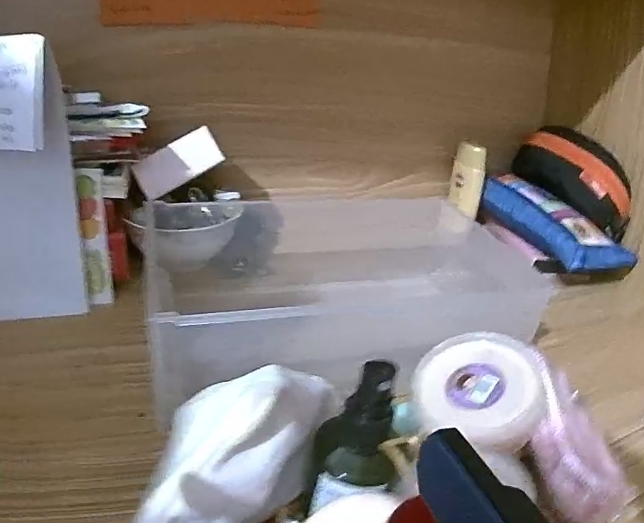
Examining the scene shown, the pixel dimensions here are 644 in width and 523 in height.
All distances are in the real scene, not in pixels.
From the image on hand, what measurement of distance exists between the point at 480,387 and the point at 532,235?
0.313m

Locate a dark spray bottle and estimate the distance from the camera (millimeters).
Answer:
(361,441), 193 millimeters

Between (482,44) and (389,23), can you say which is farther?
(482,44)

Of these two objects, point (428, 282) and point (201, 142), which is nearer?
point (201, 142)

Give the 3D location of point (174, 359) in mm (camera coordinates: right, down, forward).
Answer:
(-74, 50, 245)

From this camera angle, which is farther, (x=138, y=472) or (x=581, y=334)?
(x=581, y=334)

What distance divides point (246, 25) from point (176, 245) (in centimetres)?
22.0

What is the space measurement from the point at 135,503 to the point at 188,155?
275 mm

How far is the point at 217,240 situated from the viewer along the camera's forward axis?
0.398m

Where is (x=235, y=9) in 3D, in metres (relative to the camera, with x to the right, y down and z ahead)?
(-0.069, -0.233, 0.425)

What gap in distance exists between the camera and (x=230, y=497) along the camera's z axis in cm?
18.0

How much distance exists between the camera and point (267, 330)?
0.255 m

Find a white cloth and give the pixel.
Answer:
[233, 458]

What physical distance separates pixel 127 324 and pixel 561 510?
0.312 meters

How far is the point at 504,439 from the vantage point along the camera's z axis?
20.0 cm

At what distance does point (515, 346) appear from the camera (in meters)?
0.242

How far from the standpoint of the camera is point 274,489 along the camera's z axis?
0.196 metres

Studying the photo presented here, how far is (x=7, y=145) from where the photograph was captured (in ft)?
0.817

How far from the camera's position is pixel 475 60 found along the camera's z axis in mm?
539
